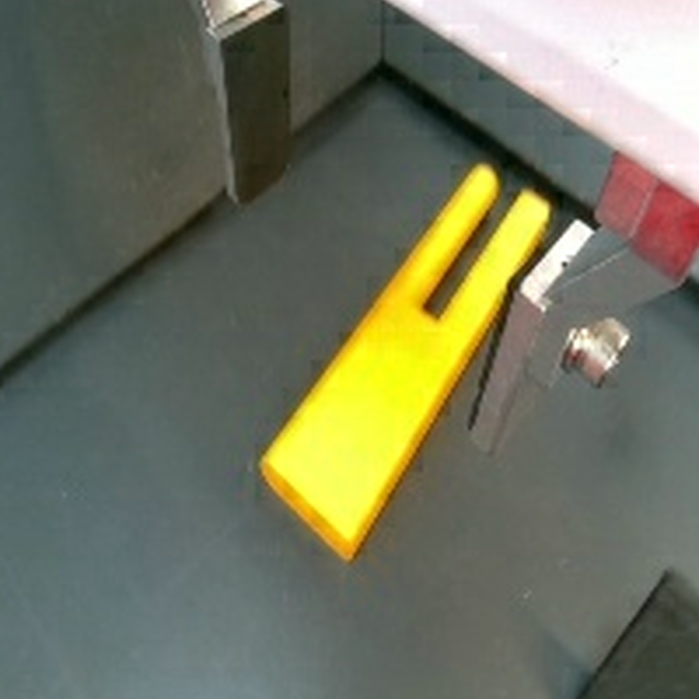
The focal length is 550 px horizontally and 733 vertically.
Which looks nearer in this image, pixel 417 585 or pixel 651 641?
pixel 651 641

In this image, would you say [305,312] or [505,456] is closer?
[505,456]

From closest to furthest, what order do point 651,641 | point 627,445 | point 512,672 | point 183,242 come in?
point 651,641, point 512,672, point 627,445, point 183,242

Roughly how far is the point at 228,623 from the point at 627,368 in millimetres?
173

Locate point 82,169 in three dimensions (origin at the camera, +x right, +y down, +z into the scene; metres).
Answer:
(-0.108, -0.055, 0.220)

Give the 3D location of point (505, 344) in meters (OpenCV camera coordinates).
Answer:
(0.033, -0.001, 0.119)

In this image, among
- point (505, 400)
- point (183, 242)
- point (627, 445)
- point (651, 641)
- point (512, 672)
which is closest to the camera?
point (505, 400)

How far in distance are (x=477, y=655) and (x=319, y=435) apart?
7.4 centimetres

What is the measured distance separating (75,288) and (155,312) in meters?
0.03

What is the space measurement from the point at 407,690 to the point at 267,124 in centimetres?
13.7

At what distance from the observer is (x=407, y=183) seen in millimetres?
274

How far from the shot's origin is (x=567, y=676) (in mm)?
170

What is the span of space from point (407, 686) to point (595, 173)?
0.19 m

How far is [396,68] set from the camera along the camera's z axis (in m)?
0.30

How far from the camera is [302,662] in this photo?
16.7 cm

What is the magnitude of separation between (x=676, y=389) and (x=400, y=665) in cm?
14.2

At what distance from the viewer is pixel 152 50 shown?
0.23 meters

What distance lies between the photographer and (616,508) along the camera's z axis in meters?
0.20

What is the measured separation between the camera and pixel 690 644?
145mm

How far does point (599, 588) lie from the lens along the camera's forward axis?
0.602 ft

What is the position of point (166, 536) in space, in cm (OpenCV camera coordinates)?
(-6.3, 4.8, 18.4)

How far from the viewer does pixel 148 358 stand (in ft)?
0.72
